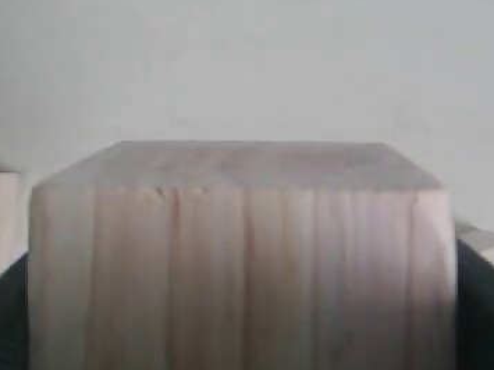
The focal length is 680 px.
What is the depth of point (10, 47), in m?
0.272
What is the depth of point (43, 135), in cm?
27.0
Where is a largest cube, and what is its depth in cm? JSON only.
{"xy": [242, 302], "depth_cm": 9.1}
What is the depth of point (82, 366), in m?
0.093
